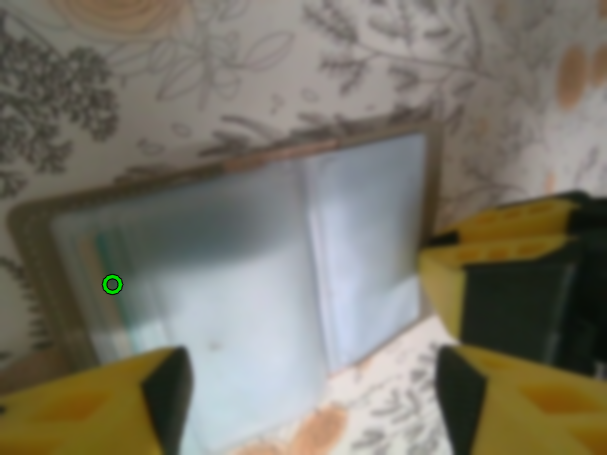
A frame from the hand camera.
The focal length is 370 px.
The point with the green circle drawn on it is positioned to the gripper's left.
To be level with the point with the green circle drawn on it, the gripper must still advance 2 centimetres.
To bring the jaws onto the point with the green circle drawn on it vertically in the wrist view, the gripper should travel 1 centimetre up.
